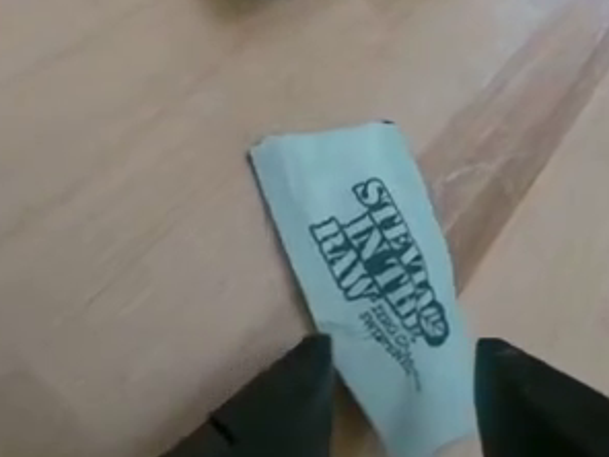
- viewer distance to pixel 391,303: 0.11 m.
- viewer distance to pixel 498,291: 0.13 m.
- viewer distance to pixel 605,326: 0.14 m.
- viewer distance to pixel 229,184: 0.11 m.
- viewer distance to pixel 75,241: 0.09 m.
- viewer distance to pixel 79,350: 0.09 m.
